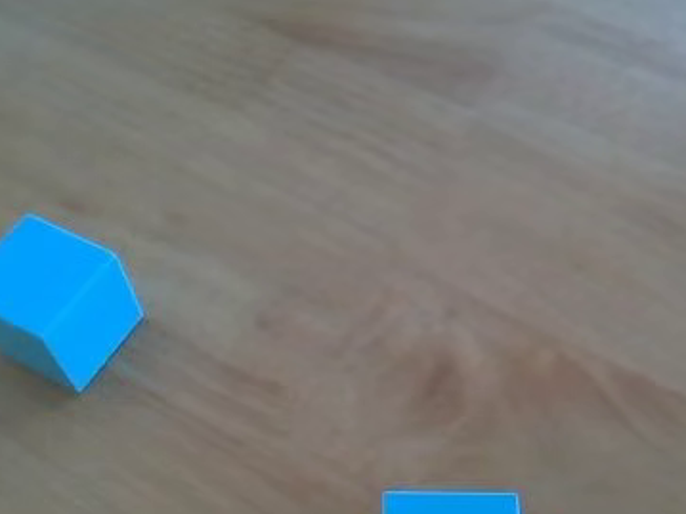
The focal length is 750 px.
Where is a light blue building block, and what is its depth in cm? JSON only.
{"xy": [52, 299], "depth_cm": 19.1}
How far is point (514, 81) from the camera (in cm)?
28.6
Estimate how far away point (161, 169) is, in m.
0.26
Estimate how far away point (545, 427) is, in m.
0.21
